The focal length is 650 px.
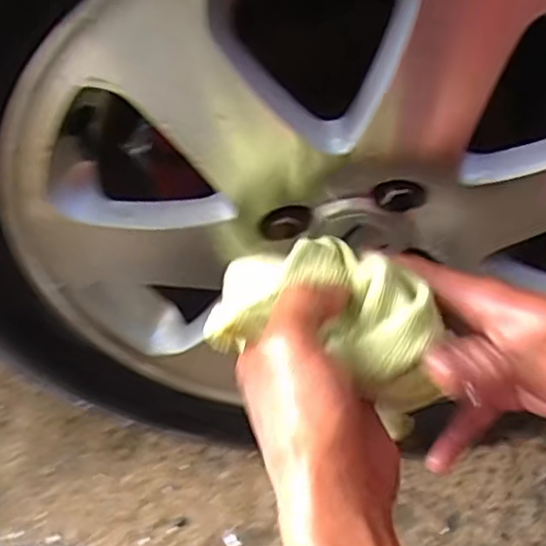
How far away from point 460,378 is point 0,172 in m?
0.260

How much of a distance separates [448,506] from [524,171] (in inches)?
13.50

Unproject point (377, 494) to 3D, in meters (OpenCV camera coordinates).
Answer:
(0.045, 0.096, 0.267)

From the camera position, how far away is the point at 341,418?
10.49 inches

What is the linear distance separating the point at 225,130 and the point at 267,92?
1.13 inches

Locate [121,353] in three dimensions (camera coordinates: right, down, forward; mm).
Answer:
(-112, 63, 499)

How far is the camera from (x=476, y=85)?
1.207 ft

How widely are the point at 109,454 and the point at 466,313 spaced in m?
0.488

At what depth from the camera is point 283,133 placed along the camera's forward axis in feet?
1.115

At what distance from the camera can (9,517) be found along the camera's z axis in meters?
0.674

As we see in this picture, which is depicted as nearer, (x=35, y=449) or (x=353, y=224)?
(x=353, y=224)

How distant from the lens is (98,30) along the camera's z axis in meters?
0.300

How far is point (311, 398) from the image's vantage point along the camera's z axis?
10.49 inches

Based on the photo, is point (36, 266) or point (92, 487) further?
point (92, 487)

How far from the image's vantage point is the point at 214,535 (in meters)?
0.604

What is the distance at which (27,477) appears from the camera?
69.8 cm

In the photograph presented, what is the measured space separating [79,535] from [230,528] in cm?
15.6

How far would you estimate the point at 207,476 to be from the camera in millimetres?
647

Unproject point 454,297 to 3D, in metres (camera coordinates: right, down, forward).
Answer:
(0.097, 0.014, 0.332)

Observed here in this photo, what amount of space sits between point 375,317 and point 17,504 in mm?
530
